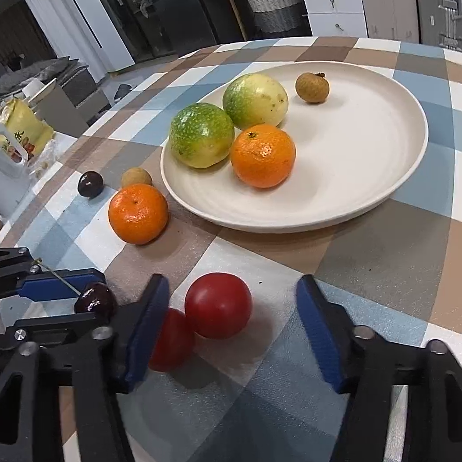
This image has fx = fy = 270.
Give your best guess for how wide the red tomato at [218, 305] is. Use meters. Just the number. 0.033
In this picture, how far from the camera is the plate at [373, 157], in meters? Just the number. 0.173
Give me the depth of the red tomato at [218, 305]. Use meters. Just the number. 0.115
